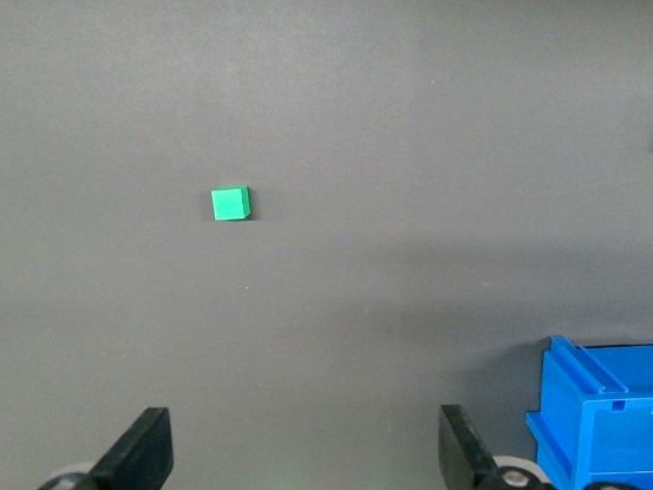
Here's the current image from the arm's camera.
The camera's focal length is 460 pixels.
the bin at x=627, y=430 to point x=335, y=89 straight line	61 centimetres
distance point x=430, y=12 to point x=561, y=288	37 centimetres
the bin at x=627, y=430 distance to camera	62 centimetres
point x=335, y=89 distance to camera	54 centimetres
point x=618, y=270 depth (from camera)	57 centimetres
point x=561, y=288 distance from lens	58 centimetres
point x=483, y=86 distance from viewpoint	53 centimetres
